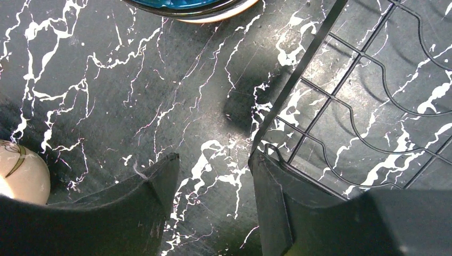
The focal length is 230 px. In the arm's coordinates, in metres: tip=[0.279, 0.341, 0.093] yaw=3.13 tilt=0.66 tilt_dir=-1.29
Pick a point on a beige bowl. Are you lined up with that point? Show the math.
Beige bowl: pixel (21, 173)
Going straight down, the gripper lands at: (234, 130)
Error right in the image: about -0.206 m
Error up in the image: about -0.043 m
Image right, in the arm's axes = (cos(yaw), sin(yaw)) = (cos(3.13), sin(3.13)) = (-1.000, 0.012)
Image up, in the arm's axes = (-sin(yaw), cos(yaw)) = (-0.012, -1.000)
Move = error right * image right + error up * image up = -0.206 * (-1.000, 0.012) + (-0.043) * (-0.012, -1.000) = (0.207, 0.041) m
Target = tip + move = (0.279, 0.341) + (0.207, 0.041) = (0.486, 0.382) m
Length of the move = sqrt(0.207^2 + 0.041^2) = 0.211 m
Lined up (within 0.02 m)? 0.211 >= 0.02, so no
